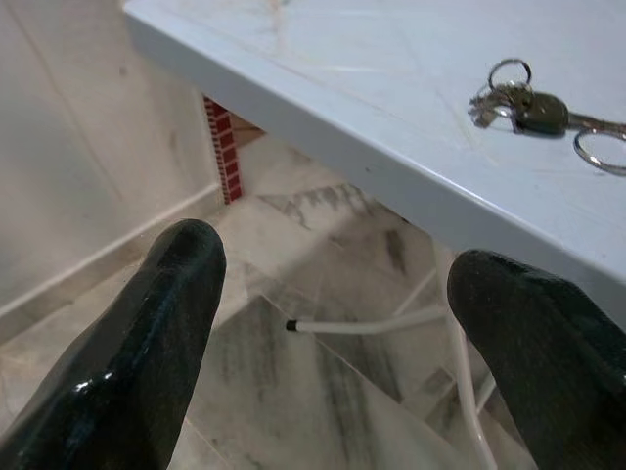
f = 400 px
Where in the image do you see the marble floor, and how far from the camera (in mm)? Don't guess: give not visible if it isn't shown.
(324, 382), 870 mm
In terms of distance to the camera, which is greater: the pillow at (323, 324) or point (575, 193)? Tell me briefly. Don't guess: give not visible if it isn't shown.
not visible
